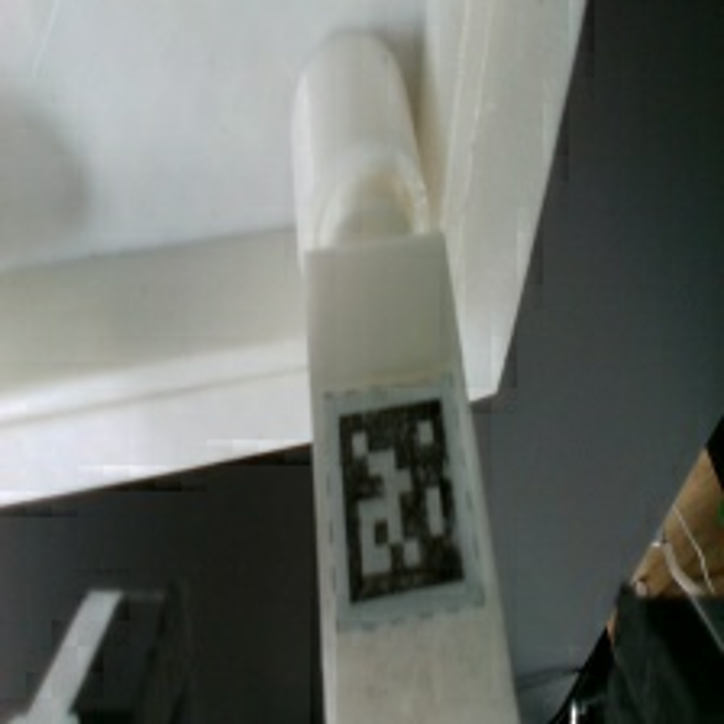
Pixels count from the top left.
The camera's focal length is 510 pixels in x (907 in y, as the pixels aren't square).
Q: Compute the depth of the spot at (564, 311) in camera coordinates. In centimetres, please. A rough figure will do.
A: About 20 cm
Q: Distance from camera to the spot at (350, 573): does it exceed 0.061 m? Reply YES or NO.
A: YES
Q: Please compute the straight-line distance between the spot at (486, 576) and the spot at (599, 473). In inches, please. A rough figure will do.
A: About 8 in
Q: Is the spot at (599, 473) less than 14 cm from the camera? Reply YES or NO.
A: NO
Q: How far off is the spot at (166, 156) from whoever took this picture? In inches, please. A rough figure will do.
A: About 5 in
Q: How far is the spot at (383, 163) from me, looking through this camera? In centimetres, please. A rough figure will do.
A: About 12 cm
